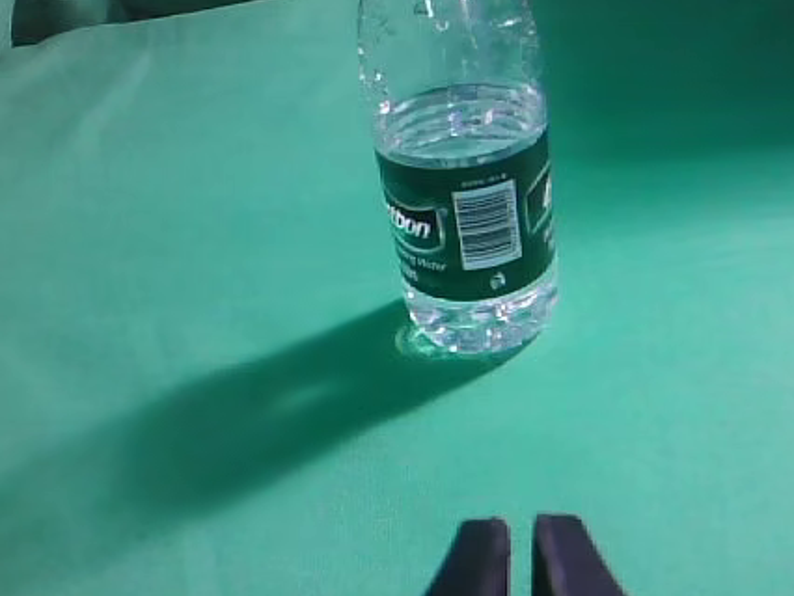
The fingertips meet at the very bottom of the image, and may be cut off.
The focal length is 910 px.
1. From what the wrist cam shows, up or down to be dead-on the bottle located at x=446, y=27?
up
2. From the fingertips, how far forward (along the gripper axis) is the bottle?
approx. 19.4 centimetres
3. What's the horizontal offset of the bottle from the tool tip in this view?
left 2.2 centimetres
